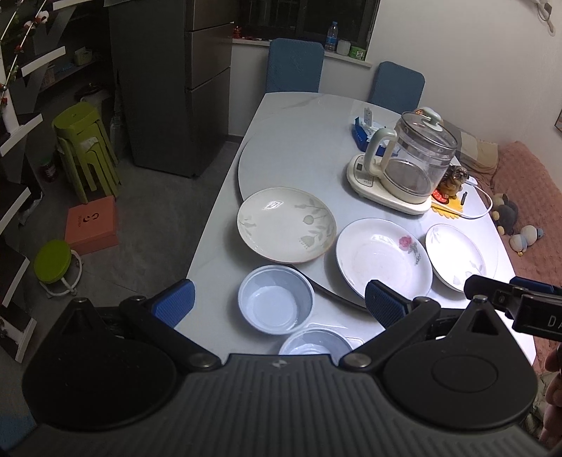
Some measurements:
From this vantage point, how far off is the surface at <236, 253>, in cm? Close to 51.6 centimetres.
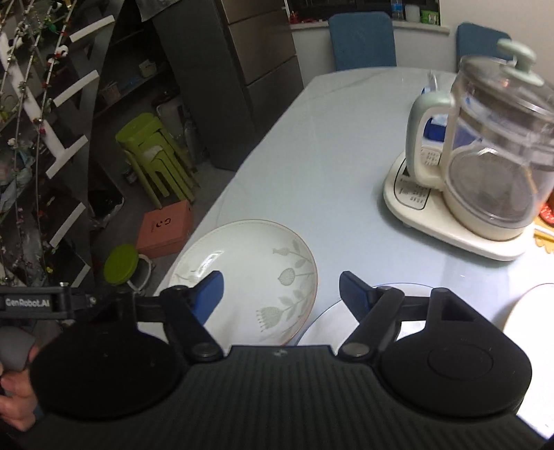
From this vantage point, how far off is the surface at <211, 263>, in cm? Close to 32.8 centimetres.
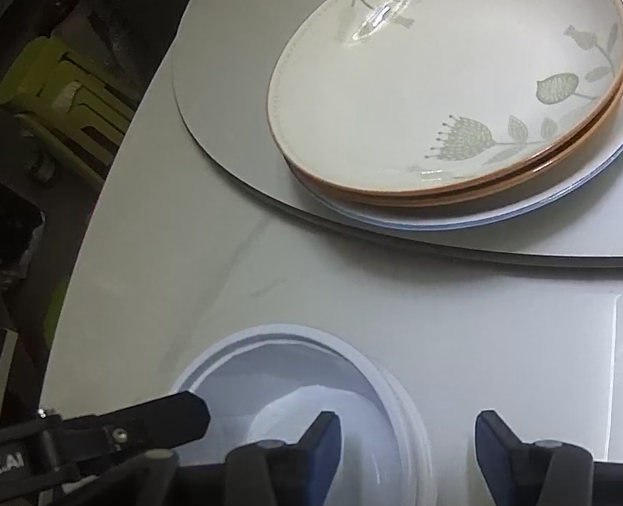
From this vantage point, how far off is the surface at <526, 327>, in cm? Close to 21.6 centimetres.
